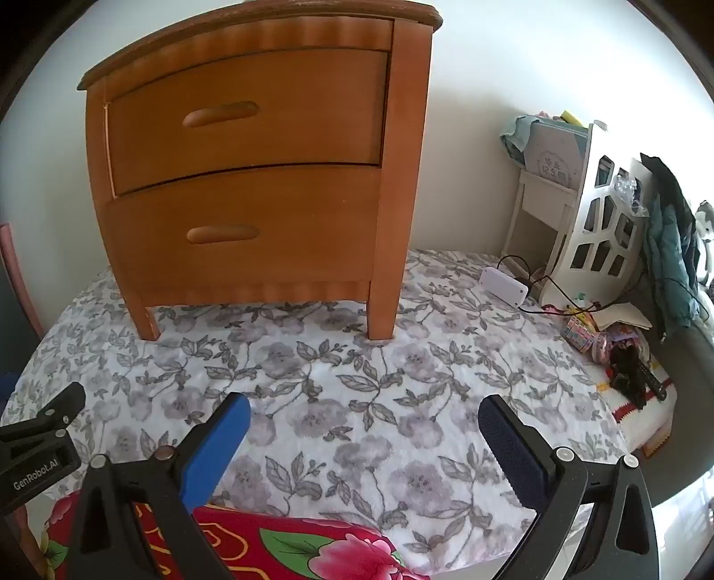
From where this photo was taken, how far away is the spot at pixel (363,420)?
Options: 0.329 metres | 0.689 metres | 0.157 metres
0.329 metres

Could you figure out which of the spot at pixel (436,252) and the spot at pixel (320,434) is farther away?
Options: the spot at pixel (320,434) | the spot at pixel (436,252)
the spot at pixel (436,252)

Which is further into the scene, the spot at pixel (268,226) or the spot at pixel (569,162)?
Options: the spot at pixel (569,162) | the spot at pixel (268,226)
the spot at pixel (569,162)

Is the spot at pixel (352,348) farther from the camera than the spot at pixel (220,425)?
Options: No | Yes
Yes

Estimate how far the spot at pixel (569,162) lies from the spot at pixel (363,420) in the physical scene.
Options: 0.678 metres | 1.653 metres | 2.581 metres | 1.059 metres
0.678 metres

